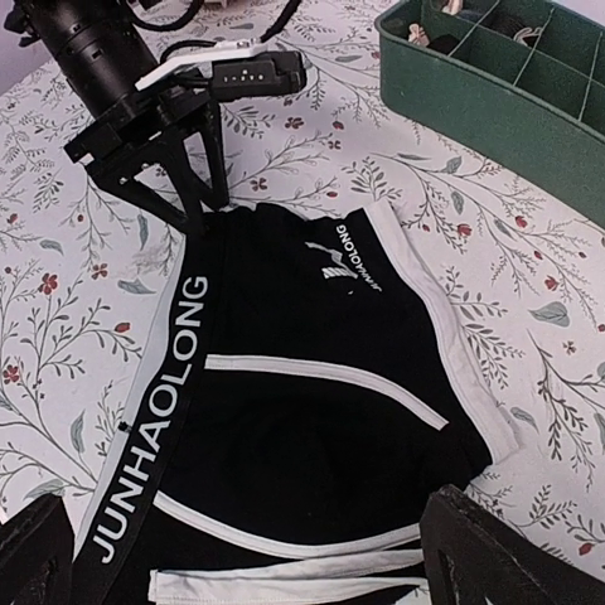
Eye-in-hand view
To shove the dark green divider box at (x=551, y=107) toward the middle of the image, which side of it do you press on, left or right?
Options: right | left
right
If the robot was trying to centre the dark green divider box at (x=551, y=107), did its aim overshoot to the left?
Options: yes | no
yes
